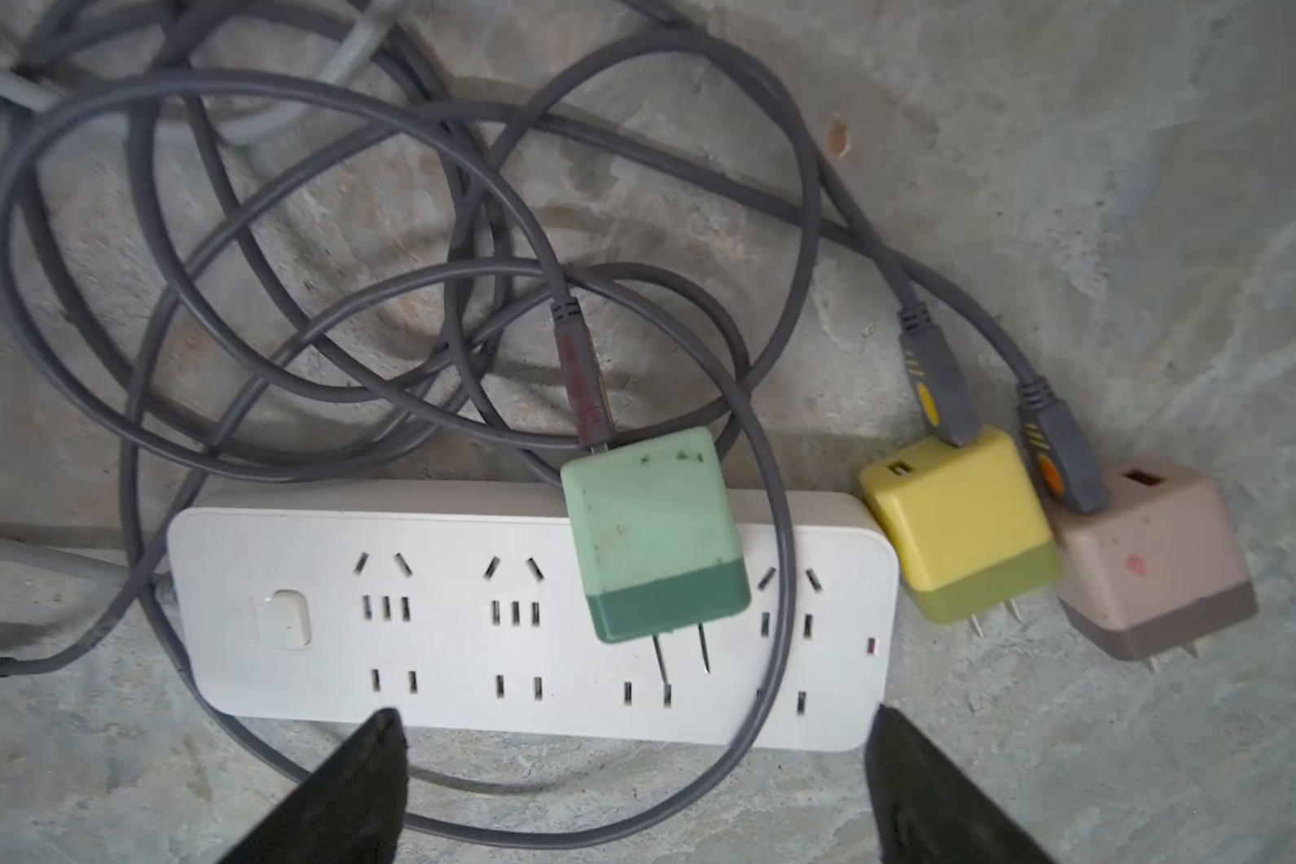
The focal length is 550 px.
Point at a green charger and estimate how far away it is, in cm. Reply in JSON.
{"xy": [660, 551], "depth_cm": 14.1}
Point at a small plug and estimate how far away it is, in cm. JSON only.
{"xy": [937, 375], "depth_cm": 16.1}
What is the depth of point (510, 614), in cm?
17.6
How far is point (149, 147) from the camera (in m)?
0.161
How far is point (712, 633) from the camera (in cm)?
17.5
